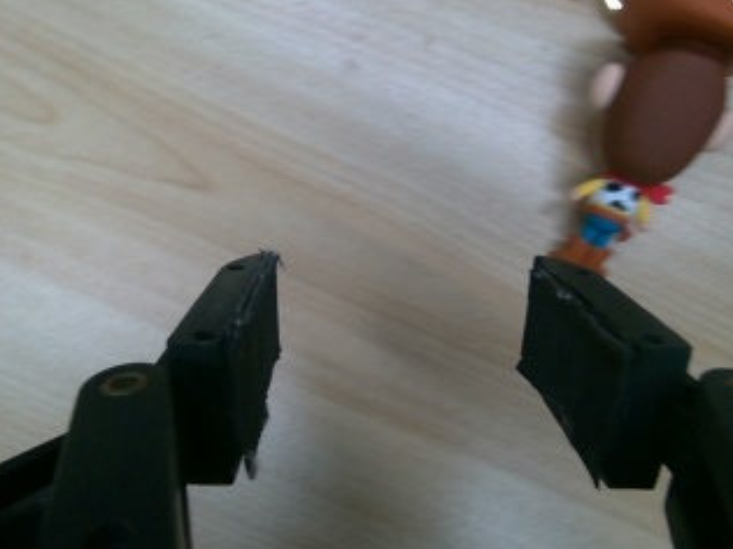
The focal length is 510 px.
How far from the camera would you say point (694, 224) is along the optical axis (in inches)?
5.66

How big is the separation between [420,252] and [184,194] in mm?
69

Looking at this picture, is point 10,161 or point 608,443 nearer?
point 608,443

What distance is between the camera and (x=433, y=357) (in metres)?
0.143

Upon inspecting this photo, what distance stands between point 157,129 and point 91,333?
61 millimetres

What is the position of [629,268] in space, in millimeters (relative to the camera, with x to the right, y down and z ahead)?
(74, -2, 144)

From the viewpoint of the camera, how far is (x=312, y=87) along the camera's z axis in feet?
0.470

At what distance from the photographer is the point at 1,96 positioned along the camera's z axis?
143mm

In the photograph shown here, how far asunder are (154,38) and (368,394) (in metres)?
0.119

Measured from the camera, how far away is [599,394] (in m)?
0.076

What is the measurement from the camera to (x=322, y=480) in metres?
0.142

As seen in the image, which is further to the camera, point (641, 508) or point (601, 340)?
point (641, 508)

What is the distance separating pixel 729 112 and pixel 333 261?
111 millimetres

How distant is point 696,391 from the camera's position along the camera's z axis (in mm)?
69

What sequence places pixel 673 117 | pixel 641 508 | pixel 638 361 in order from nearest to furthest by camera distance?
pixel 638 361 → pixel 673 117 → pixel 641 508

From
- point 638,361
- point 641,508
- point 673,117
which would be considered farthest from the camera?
point 641,508

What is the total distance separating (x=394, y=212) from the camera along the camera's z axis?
14.3cm

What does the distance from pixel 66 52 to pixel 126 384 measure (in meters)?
0.122

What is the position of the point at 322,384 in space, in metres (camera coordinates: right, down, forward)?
(-0.012, 0.031, 0.142)

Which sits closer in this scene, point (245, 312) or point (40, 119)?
point (245, 312)

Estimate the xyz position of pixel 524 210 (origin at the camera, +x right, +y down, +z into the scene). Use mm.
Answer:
(45, -18, 143)

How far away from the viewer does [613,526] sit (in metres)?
0.142

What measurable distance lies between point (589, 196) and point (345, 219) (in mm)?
65
